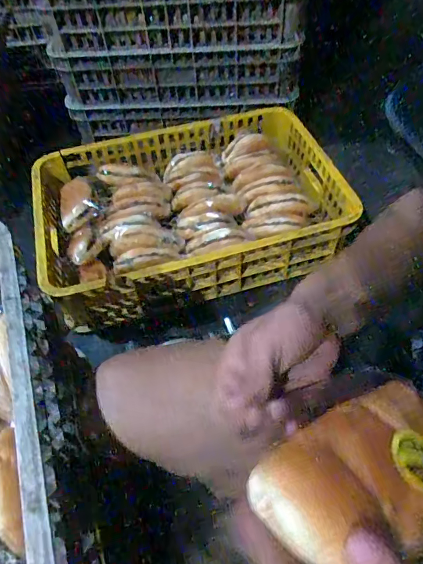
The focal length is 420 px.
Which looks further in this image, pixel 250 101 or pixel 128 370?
pixel 250 101

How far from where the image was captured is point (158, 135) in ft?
3.494

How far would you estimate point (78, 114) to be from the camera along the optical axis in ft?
3.765

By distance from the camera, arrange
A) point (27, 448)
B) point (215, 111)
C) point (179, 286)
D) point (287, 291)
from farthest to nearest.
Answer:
point (215, 111), point (287, 291), point (179, 286), point (27, 448)

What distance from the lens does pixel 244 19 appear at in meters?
0.981

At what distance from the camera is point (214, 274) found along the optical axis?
0.818 m

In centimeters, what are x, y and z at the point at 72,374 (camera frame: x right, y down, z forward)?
(-14.0, 9.3, 42.8)

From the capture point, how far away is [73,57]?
102.0cm

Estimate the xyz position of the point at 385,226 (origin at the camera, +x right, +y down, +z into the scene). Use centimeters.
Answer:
(15.2, -4.9, 37.0)

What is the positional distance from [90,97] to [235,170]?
0.430m

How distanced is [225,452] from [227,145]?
867 millimetres

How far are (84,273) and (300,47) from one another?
73.2 cm

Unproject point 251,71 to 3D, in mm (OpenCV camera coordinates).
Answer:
(103, -533, 1072)

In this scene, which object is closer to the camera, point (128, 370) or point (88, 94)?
point (128, 370)

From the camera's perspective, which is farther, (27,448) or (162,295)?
(162,295)

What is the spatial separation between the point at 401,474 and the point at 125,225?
78.1cm

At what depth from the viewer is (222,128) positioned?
108.5 centimetres

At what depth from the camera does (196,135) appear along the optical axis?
3.561 ft

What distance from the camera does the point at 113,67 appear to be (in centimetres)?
107.6

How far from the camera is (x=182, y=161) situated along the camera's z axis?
1076 millimetres

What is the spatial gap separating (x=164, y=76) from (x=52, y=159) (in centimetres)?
36.0

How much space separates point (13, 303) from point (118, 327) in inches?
19.16

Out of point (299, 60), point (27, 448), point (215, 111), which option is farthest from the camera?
point (215, 111)
